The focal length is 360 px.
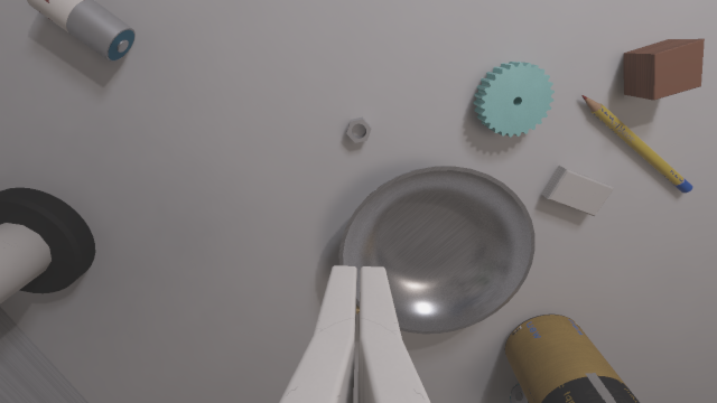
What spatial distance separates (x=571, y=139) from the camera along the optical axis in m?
0.28

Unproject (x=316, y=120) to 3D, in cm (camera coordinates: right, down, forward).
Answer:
(-3.1, -6.0, 26.8)

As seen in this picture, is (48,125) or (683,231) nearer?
(48,125)

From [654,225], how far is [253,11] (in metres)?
0.36

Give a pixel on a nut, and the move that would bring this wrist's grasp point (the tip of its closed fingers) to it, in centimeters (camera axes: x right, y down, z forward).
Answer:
[353, 136], offset (-0.4, -7.6, 16.2)

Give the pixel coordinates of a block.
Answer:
[577,190]

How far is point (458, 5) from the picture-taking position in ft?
0.78

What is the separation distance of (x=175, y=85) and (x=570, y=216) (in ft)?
1.06

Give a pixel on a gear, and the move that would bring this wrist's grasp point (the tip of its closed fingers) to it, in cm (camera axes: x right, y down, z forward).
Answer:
(524, 95), offset (11.3, -9.9, 14.3)

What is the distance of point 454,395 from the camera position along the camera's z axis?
38.6cm

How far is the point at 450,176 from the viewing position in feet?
0.88

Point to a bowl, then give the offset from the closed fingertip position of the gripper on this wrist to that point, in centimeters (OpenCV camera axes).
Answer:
[443, 245], offset (7.2, 1.0, 20.5)

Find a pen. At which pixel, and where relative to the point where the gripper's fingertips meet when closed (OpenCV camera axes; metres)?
(638, 144), offset (0.208, -0.070, 0.167)

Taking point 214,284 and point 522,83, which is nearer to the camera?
point 522,83

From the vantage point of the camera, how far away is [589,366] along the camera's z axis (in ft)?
0.93

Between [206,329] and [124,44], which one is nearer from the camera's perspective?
[124,44]

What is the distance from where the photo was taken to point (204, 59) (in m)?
0.25

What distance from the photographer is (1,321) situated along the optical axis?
33.1cm

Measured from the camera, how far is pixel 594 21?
0.24 m

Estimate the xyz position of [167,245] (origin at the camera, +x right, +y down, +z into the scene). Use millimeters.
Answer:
(-163, 38, 309)

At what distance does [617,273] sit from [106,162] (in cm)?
43.9

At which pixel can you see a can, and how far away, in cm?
[561,364], 29.0 cm

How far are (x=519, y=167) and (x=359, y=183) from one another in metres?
0.13
